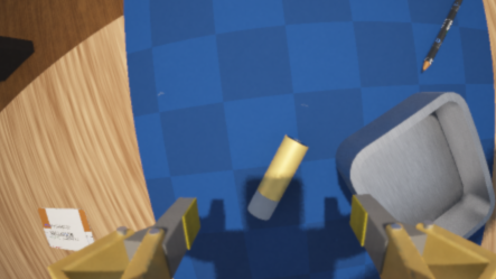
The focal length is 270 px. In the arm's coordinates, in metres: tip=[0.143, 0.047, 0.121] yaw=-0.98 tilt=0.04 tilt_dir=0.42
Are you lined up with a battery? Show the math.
Battery: pixel (277, 177)
Going straight down, the gripper lands at: (273, 172)
Error right in the image ≈ 0.002 m
Error up in the image ≈ -0.004 m
Image right, in the arm's axes = (cos(yaw), sin(yaw)) = (cos(-0.98), sin(-0.98)) = (0.557, -0.830)
Image up, in the arm's axes = (-sin(yaw), cos(yaw)) = (0.830, 0.557)
Move = error right * image right + error up * image up = 0.002 * (0.557, -0.830) + (-0.004) * (0.830, 0.557) = (-0.002, -0.004) m
New position = tip + move = (0.143, 0.047) + (-0.002, -0.004) = (0.141, 0.043) m
Distance to move = sqrt((-0.002)^2 + (-0.004)^2) = 0.004 m
Lined up (within 0.02 m)? 0.004 < 0.02, so yes
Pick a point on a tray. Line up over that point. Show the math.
Tray: pixel (422, 164)
Going straight down, the gripper lands at: (273, 172)
Error right in the image ≈ 0.141 m
Error up in the image ≈ -0.001 m
Image right, in the arm's axes = (cos(yaw), sin(yaw)) = (cos(-0.98), sin(-0.98)) = (0.557, -0.830)
Image up, in the arm's axes = (-sin(yaw), cos(yaw)) = (0.830, 0.557)
Move = error right * image right + error up * image up = 0.141 * (0.557, -0.830) + (-0.001) * (0.830, 0.557) = (0.078, -0.118) m
New position = tip + move = (0.143, 0.047) + (0.078, -0.118) = (0.221, -0.071) m
Distance to move = sqrt(0.078^2 + (-0.118)^2) = 0.141 m
Already lined up (within 0.02 m)? 0.141 >= 0.02, so no
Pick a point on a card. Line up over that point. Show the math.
Card: pixel (66, 228)
Going straight down, the gripper lands at: (273, 172)
Error right in the image ≈ -0.243 m
Error up in the image ≈ -0.072 m
Image right, in the arm's axes = (cos(yaw), sin(yaw)) = (cos(-0.98), sin(-0.98)) = (0.557, -0.830)
Image up, in the arm's axes = (-sin(yaw), cos(yaw)) = (0.830, 0.557)
Move = error right * image right + error up * image up = -0.243 * (0.557, -0.830) + (-0.072) * (0.830, 0.557) = (-0.195, 0.162) m
New position = tip + move = (0.143, 0.047) + (-0.195, 0.162) = (-0.052, 0.209) m
Distance to move = sqrt((-0.195)^2 + 0.162^2) = 0.254 m
Already lined up (within 0.02 m)? 0.254 >= 0.02, so no
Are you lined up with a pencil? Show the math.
Pencil: pixel (446, 26)
Going straight down, the gripper lands at: (273, 172)
Error right in the image ≈ 0.164 m
Error up in the image ≈ 0.132 m
Image right, in the arm's axes = (cos(yaw), sin(yaw)) = (cos(-0.98), sin(-0.98)) = (0.557, -0.830)
Image up, in the arm's axes = (-sin(yaw), cos(yaw)) = (0.830, 0.557)
Move = error right * image right + error up * image up = 0.164 * (0.557, -0.830) + 0.132 * (0.830, 0.557) = (0.201, -0.063) m
New position = tip + move = (0.143, 0.047) + (0.201, -0.063) = (0.344, -0.016) m
Distance to move = sqrt(0.201^2 + (-0.063)^2) = 0.211 m
Lined up (within 0.02 m)? 0.211 >= 0.02, so no
